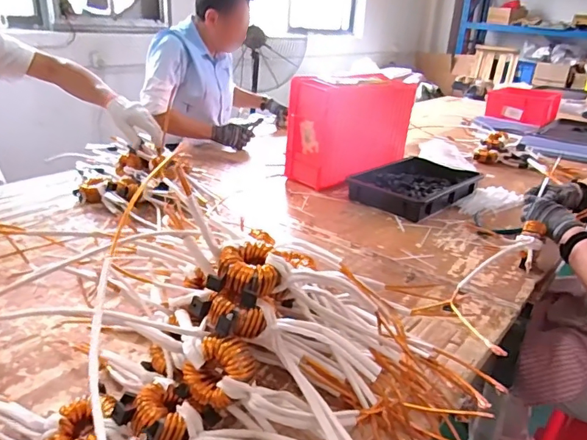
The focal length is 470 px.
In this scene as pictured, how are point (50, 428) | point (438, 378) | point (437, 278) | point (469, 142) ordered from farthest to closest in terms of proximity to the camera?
point (469, 142), point (437, 278), point (438, 378), point (50, 428)

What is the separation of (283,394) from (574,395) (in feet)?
2.32

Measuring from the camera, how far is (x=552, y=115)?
2263 millimetres

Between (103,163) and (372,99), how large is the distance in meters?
0.75

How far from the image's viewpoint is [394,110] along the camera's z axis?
1.39 m

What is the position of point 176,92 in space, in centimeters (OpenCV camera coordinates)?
(-38.0, -41.5, 156.2)

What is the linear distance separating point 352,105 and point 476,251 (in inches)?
20.79

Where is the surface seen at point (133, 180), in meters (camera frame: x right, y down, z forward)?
(-0.388, -0.098, 1.171)

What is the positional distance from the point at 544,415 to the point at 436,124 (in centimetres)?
115.4

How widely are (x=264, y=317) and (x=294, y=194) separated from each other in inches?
29.90

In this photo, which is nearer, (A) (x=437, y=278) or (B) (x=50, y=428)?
(B) (x=50, y=428)

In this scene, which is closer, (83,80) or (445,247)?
(445,247)

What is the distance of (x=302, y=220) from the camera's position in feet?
3.71

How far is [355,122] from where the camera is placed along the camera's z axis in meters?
1.31

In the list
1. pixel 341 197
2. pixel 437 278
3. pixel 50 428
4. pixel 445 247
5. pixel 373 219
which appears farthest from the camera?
pixel 341 197

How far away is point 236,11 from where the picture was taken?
1.53 metres

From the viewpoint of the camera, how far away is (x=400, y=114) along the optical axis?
1.42m

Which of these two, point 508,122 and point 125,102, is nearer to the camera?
point 125,102

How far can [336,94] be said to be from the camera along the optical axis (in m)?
1.24

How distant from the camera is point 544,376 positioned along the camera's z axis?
0.96m

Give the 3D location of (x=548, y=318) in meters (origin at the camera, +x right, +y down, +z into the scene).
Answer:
(0.612, 0.236, 1.112)

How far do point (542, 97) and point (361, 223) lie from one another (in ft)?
5.13

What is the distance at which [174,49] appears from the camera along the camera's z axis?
1.51 metres
